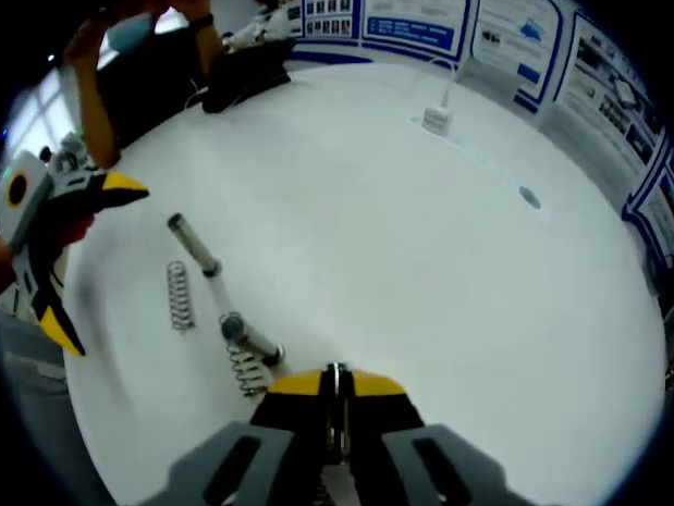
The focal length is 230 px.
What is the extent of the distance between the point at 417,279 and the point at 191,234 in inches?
6.01

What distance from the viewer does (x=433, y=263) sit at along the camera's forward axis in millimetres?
161

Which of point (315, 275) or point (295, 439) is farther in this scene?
point (315, 275)

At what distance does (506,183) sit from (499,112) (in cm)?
47.0

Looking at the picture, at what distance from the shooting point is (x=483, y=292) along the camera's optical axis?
0.482 ft

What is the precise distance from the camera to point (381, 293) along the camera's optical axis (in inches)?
5.81

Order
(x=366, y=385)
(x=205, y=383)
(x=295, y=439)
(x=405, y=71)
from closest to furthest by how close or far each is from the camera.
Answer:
(x=295, y=439) < (x=366, y=385) < (x=205, y=383) < (x=405, y=71)

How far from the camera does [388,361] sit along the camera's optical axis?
12.2 cm

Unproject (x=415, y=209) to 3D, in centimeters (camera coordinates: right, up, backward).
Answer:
(6.9, 3.9, -19.2)

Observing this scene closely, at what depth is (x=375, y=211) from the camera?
0.619 ft

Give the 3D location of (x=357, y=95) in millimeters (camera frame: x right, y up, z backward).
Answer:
(40, 310, -371)

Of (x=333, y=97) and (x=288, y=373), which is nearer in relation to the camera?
(x=288, y=373)

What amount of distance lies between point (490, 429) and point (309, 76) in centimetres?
72.9

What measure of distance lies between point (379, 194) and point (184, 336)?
0.645 feet

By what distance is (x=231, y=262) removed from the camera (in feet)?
0.524

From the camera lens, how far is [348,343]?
0.129 meters

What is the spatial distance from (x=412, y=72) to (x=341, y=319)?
0.877m

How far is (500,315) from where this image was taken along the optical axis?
136 mm

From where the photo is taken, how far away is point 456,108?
1.265 feet

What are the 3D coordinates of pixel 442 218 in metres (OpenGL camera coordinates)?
(0.094, 0.032, -0.187)

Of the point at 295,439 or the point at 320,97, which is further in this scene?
the point at 320,97

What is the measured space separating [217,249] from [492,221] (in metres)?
0.253

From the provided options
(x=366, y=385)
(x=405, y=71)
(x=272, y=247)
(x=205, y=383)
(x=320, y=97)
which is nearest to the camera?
(x=366, y=385)
